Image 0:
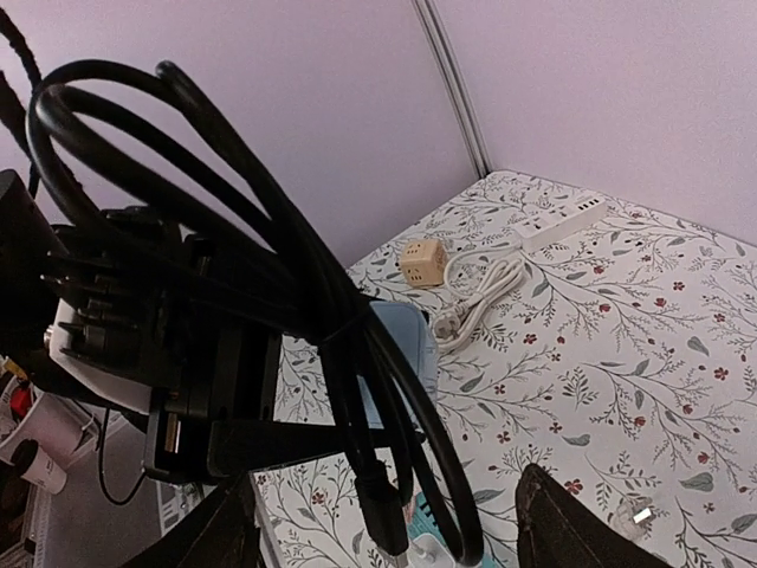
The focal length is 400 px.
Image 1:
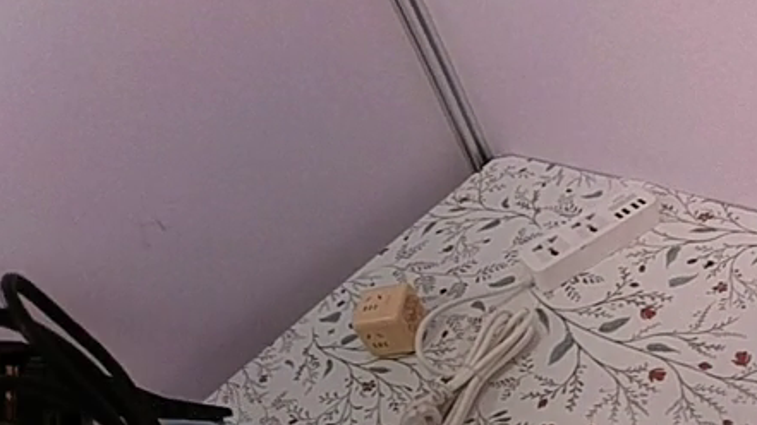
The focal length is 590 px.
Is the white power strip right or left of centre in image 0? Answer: Right.
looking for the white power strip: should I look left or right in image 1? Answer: Right.
